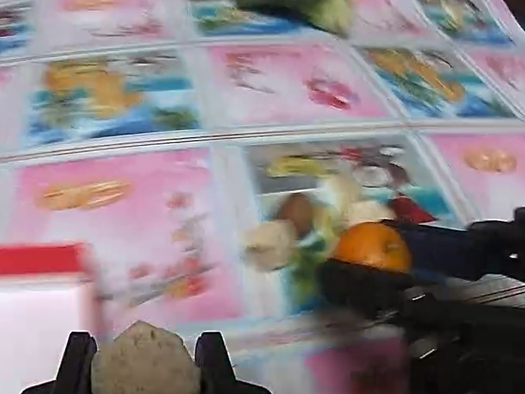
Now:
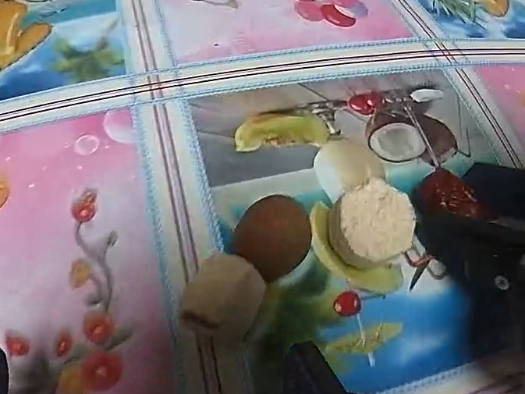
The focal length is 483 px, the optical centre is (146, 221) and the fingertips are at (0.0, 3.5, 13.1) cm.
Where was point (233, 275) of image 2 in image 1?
[277, 229]
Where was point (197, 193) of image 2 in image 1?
[251, 197]
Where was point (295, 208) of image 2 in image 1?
[308, 206]
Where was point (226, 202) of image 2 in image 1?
[268, 202]
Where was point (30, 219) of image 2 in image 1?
[142, 205]
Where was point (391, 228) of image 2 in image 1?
[364, 214]
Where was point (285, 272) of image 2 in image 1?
[303, 238]
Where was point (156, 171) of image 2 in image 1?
[225, 184]
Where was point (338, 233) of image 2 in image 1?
[333, 220]
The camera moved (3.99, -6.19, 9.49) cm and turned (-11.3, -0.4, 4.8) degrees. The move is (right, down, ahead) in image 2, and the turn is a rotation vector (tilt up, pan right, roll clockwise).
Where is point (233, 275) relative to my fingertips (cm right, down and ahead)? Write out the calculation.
In image 1: (277, 229)
Lens distortion: small
With the camera's turn undone = (277, 229) rotated by (11.3, 0.4, -4.8) degrees = (279, 121)
Parallax in y = 121 - 275 = -154 px
Pixels from centre = 121 - 221 = -100 px
Depth = (focal length * move down - pixels from centre * move ahead) / parallax = (483 * (-6.19) - (-100) * 9.49) / (-154) = (-2989.77 - (-949)) / (-154) = -2040.77 / (-154) = 13.3 cm
Right of the camera = (x - centre x) * depth / focal length = (233 - 146) * 13.3 / 483 = 2.4 cm
Down from the camera = (y - centre y) * depth / focal length = (275 - 221) * 13.3 / 483 = 1.5 cm
Offset = (right, down, depth) - fingertips = (2.4, 1.5, 13.3) - (0.0, 3.5, 13.1) = (2.4, -2.0, 0.2) cm
If I closed now, would that point be between the fingertips? no
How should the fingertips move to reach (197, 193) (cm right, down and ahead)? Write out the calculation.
In image 1: (251, 197)
Lens distortion: small
With the camera's turn undone = (251, 197) rotated by (11.3, 0.4, -4.8) degrees = (251, 90)
Parallax in y = 90 - 193 = -103 px
Pixels from centre = 90 - 221 = -131 px
Depth = (focal length * move down - pixels from centre * move ahead) / parallax = (483 * (-6.19) - (-131) * 9.49) / (-103) = (-2989.77 - (-1243.19)) / (-103) = -1746.58 / (-103) = 17.0 cm
Right of the camera = (x - centre x) * depth / focal length = (197 - 146) * 17.0 / 483 = 1.8 cm
Down from the camera = (y - centre y) * depth / focal length = (193 - 221) * 17.0 / 483 = -1.0 cm
Offset = (right, down, depth) - fingertips = (1.8, -1.0, 17.0) - (0.0, 3.5, 13.1) = (1.8, -4.5, 3.9) cm
If I closed now, would that point be between the fingertips? no
